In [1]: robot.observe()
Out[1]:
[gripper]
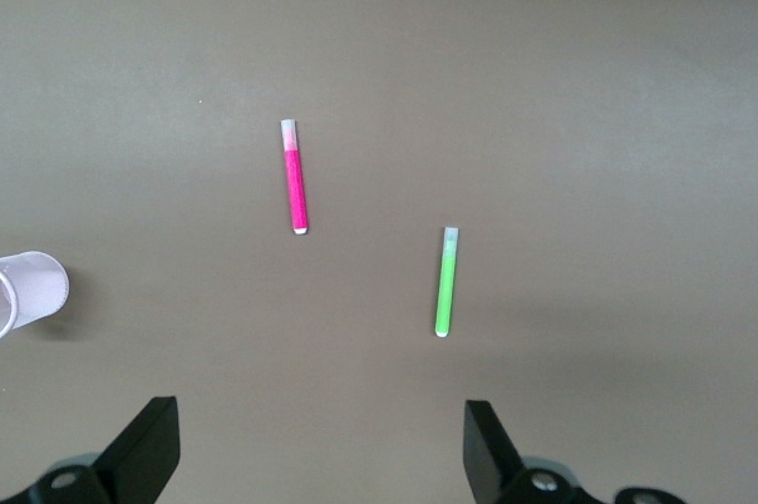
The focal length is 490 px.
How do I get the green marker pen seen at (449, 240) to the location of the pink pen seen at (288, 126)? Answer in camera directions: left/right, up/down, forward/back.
7.4 inches to the left, 5.2 inches up and 0.5 inches back
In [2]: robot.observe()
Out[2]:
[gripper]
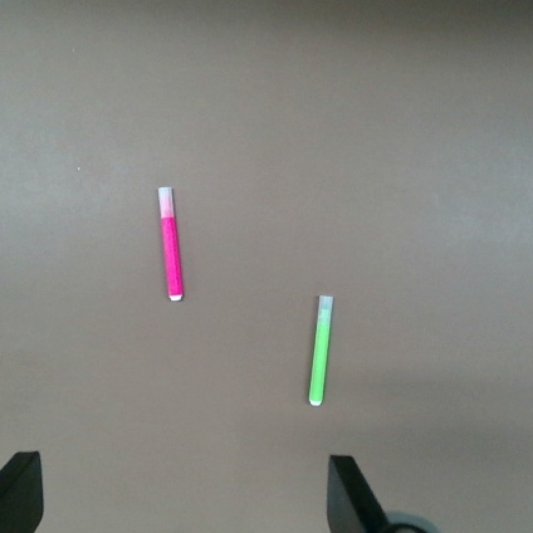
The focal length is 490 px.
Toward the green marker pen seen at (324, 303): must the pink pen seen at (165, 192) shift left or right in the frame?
Right
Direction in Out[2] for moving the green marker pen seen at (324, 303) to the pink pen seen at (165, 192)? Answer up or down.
Up
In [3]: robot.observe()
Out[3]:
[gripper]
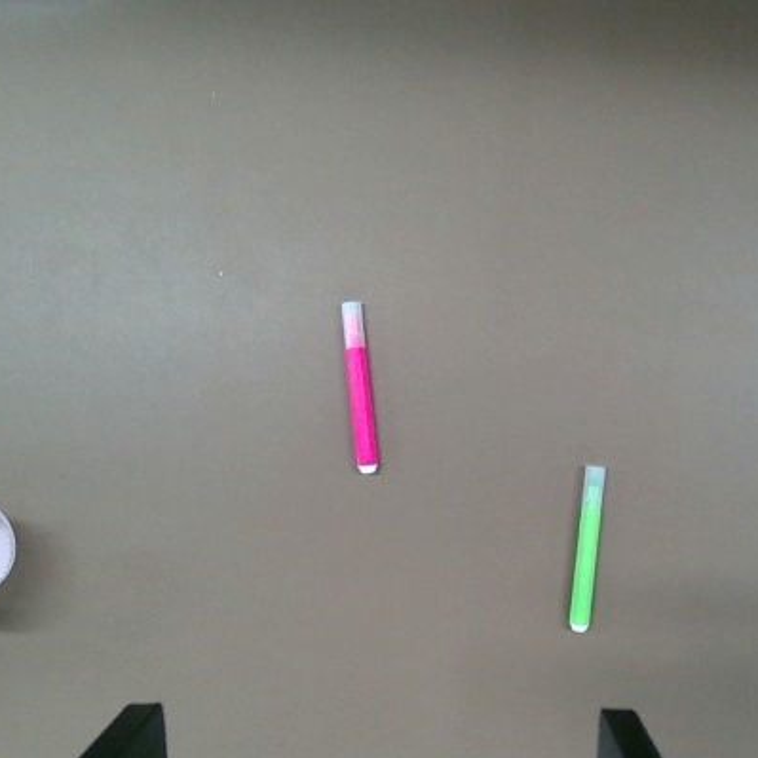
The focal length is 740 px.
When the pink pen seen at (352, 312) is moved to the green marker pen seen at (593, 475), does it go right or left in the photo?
Right
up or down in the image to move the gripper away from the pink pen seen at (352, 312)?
Down
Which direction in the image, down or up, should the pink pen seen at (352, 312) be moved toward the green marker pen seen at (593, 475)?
Down
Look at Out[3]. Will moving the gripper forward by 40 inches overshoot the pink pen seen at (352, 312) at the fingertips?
Yes
